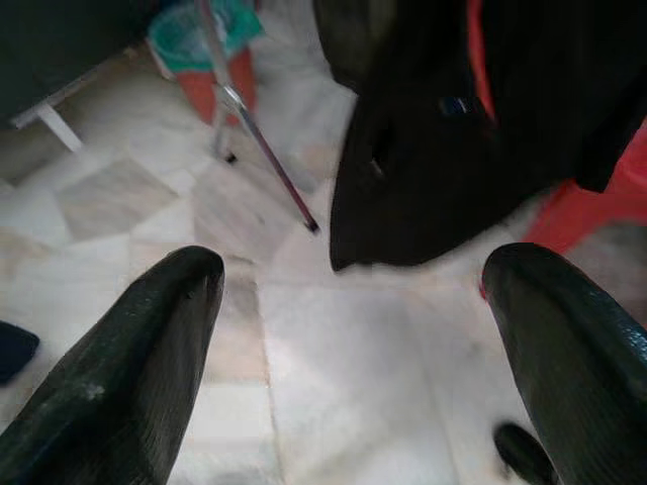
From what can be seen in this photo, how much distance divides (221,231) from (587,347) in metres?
1.02

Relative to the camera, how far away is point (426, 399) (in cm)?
81.7

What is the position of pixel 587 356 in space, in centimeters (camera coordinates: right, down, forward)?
(4.0, 1.8, 6.4)

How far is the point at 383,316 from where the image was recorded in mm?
902

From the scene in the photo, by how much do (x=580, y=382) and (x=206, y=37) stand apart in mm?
833

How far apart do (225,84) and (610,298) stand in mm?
845

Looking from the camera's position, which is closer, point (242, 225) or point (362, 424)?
point (362, 424)

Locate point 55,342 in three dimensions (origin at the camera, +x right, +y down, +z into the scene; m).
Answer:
(-0.611, 0.225, 0.902)

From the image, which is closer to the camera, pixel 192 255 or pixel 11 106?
pixel 192 255

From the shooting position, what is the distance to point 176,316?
0.233ft

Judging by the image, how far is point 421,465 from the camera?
2.492 ft

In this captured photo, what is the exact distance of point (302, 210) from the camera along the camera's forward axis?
38.27 inches

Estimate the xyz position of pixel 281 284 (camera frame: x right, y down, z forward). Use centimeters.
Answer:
(-11.0, 10.1, 95.2)

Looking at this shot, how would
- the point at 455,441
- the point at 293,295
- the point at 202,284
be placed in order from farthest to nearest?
the point at 293,295, the point at 455,441, the point at 202,284

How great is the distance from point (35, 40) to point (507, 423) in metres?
1.28

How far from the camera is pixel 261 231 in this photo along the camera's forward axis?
3.364 ft

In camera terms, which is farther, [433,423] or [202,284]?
[433,423]

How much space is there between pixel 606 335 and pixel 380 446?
0.81 m

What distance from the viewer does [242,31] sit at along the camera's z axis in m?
1.00

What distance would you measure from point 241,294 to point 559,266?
0.91 m

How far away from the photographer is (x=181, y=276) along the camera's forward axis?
0.261ft

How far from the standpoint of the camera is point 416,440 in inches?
30.74

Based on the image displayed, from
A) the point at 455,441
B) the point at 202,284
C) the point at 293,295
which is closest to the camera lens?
the point at 202,284
